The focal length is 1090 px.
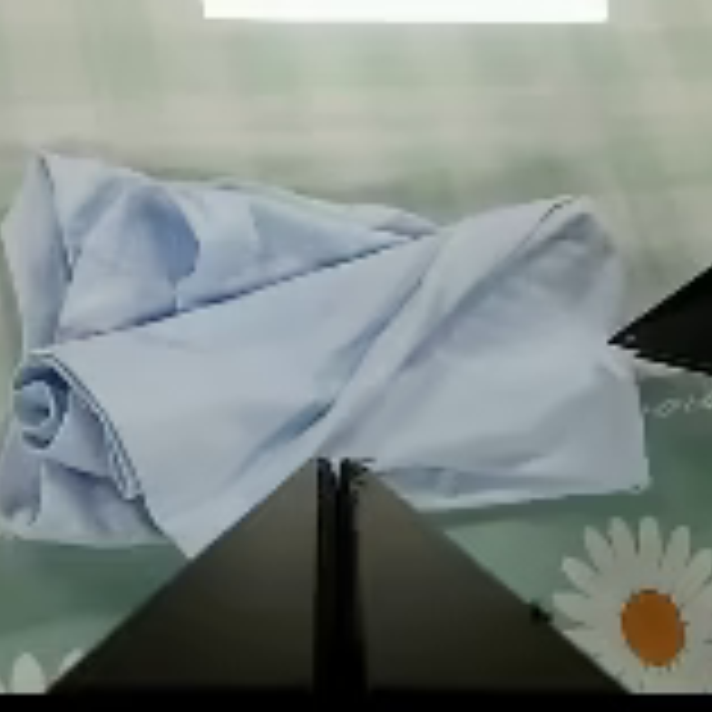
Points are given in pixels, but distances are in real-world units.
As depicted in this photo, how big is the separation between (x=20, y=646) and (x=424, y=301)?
0.250 meters

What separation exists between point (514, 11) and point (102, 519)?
1.343 ft

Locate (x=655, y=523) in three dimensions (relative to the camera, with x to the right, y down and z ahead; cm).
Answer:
(16.3, 9.2, 59.7)

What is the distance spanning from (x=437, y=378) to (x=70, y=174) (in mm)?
210

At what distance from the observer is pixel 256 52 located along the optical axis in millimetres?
603

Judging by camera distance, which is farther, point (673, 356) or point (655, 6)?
point (655, 6)

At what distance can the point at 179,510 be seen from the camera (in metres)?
0.472

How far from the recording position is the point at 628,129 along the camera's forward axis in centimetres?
68.3

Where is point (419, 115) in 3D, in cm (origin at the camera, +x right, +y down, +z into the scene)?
(3.7, -13.9, 62.9)

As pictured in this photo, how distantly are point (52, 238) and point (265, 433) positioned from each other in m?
0.142

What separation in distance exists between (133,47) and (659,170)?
0.329 m

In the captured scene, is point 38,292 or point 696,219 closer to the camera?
point 38,292

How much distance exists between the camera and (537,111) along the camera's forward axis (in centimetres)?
66.1

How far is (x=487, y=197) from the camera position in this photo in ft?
2.057

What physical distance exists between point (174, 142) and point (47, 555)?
0.727ft

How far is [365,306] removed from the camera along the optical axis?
0.543 meters

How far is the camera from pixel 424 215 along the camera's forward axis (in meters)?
0.609

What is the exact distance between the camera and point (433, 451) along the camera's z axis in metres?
0.560

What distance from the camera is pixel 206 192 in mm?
555

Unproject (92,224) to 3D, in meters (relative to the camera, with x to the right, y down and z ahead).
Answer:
(-0.128, -0.064, 0.528)

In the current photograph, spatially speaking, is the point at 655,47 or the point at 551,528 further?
the point at 655,47
